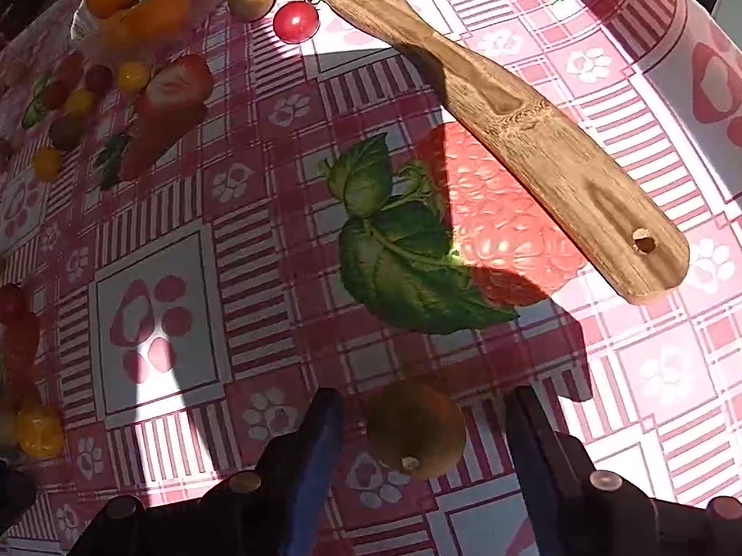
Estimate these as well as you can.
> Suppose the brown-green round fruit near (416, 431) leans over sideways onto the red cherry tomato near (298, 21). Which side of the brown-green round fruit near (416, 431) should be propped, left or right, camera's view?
left
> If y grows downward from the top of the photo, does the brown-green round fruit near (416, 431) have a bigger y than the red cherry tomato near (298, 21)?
yes
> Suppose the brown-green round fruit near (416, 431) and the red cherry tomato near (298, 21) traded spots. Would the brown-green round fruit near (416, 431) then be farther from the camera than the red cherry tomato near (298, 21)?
yes
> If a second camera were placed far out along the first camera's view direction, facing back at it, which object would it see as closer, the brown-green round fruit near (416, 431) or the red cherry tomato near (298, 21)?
the red cherry tomato
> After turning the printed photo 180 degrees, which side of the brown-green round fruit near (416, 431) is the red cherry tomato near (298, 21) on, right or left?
right
